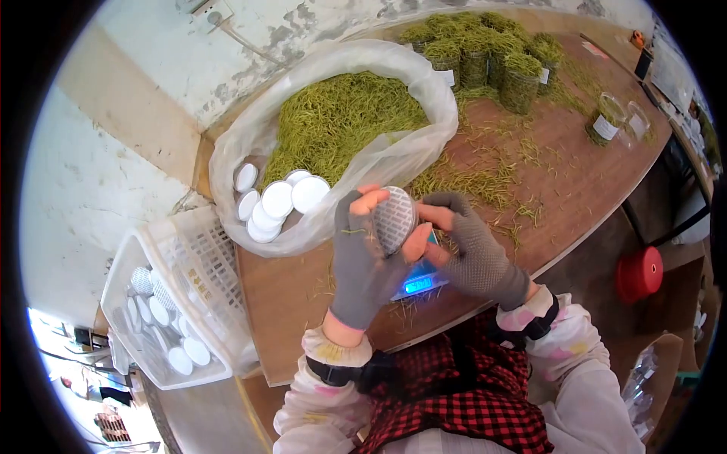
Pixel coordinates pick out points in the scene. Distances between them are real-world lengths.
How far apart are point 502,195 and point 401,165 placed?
20.1 cm

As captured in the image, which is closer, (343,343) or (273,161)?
(343,343)

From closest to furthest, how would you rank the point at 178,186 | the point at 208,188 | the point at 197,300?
the point at 197,300, the point at 178,186, the point at 208,188

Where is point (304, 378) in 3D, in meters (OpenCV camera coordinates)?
(-0.092, 0.189, 0.248)

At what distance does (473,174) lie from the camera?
1.363 ft

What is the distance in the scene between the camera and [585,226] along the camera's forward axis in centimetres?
32.3

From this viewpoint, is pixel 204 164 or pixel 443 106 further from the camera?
pixel 204 164

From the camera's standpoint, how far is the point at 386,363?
26.2cm

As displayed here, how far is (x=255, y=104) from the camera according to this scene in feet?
1.55

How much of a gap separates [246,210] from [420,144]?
1.436 feet

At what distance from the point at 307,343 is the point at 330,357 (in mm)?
37

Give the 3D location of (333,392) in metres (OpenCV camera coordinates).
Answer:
(-0.054, 0.205, 0.244)

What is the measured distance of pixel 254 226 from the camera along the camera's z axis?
47.2 centimetres

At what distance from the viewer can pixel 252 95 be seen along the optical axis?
0.55m

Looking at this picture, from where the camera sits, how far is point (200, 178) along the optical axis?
1.576ft

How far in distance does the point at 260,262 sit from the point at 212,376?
30.8 cm

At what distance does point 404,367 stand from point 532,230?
1.149 feet

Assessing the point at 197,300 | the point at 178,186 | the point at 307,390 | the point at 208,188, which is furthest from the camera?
the point at 208,188

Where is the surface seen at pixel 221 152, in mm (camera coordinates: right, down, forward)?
(-413, -215, 496)

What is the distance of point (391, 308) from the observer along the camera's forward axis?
377 mm

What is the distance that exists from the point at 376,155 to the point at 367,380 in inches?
14.07

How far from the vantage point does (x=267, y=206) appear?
47.5cm

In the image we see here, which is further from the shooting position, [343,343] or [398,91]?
[398,91]
